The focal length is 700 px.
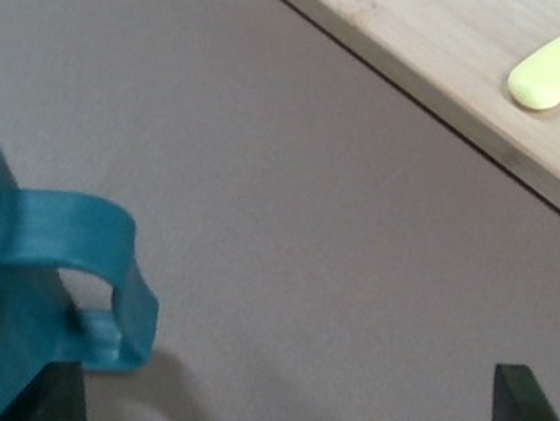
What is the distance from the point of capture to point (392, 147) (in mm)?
269

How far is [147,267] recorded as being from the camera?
0.242 meters

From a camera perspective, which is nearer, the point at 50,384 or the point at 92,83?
the point at 50,384

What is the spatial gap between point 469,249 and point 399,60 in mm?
81

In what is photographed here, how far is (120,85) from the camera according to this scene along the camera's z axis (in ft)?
0.923

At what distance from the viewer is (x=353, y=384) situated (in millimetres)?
224

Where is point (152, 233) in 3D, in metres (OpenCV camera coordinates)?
(-0.044, 0.008, 0.248)

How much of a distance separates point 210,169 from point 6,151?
76 millimetres

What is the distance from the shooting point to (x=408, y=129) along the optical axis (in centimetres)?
27.3

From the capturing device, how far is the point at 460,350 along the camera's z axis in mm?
229

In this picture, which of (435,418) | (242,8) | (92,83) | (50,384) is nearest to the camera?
(50,384)

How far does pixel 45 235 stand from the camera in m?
0.152

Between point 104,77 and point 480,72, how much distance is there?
15.1cm

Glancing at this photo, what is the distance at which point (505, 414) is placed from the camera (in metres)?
0.140

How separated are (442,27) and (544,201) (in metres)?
0.083

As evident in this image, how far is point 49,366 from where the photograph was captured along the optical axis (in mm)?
155

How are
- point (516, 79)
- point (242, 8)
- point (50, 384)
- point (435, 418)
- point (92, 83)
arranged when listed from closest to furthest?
point (50, 384) < point (435, 418) < point (516, 79) < point (92, 83) < point (242, 8)

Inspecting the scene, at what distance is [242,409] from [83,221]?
92 millimetres

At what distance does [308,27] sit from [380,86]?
0.044 meters

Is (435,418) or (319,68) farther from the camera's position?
(319,68)

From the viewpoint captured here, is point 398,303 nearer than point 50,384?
No

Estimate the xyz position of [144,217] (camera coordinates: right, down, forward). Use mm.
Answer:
(-48, 2, 252)

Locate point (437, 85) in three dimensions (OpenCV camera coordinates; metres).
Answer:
(0.062, -0.049, 0.265)
